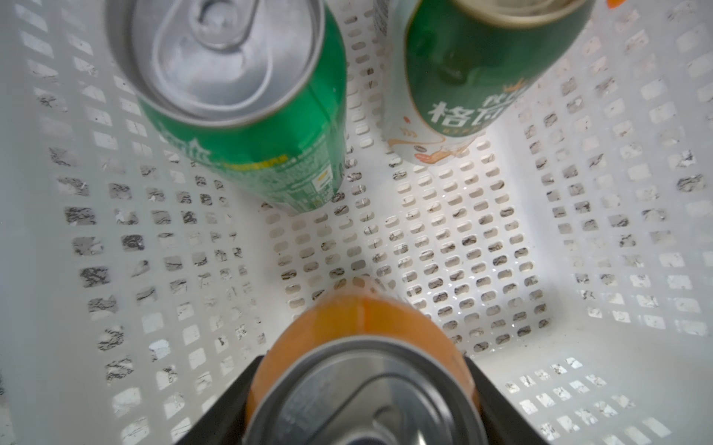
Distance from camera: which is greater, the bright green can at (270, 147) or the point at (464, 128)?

the point at (464, 128)

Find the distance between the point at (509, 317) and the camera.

approx. 17.3 cm

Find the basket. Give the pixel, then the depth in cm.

(424, 238), 17.7 cm

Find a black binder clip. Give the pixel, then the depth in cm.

black binder clip not found

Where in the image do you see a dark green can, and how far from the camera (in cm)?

(462, 77), 8.1 cm

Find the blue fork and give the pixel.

not in this picture

